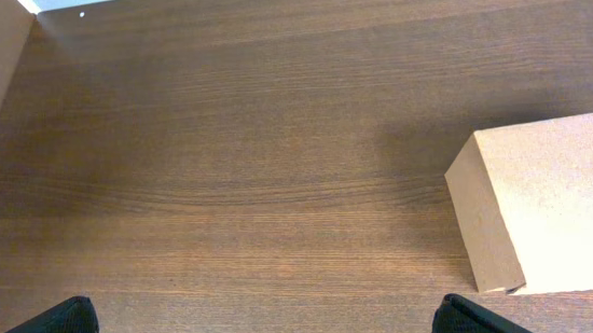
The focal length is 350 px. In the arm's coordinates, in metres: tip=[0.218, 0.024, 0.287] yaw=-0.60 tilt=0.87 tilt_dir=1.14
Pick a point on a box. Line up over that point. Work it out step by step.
Box: pixel (531, 175)
Spot straight below the gripper: (325, 331)
Gap right in the picture ≈ 0.177 m
Gap up in the picture ≈ 0.116 m
Picture right, in the arm's axes = (cos(yaw), sin(yaw)) = (cos(-0.60), sin(-0.60)) = (0.825, -0.565)
Picture up, in the arm's axes = (-sin(yaw), cos(yaw)) = (0.565, 0.825)
Move = gap right * picture right + gap up * picture up = 0.177 * (0.825, -0.565) + 0.116 * (0.565, 0.825) = (0.212, -0.004) m
New position = tip + move = (0.218, 0.024) + (0.212, -0.004) = (0.430, 0.020) m
Distance to move = sqrt(0.212^2 + (-0.004)^2) = 0.212 m
Already lined up (within 0.02 m)? 0.212 >= 0.02, so no
